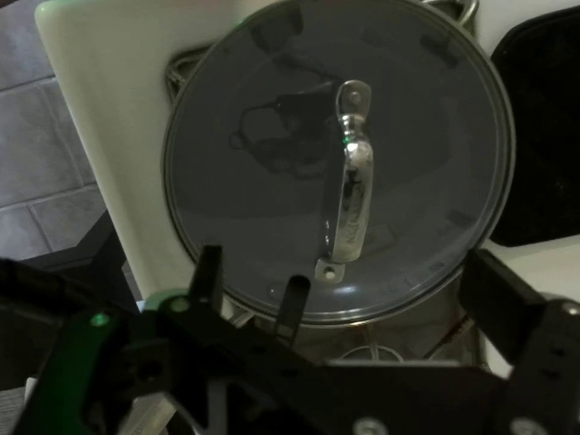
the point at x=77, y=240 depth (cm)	133
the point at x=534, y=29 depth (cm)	31
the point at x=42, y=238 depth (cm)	132
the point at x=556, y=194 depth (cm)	36
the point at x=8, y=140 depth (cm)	119
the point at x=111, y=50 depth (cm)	29
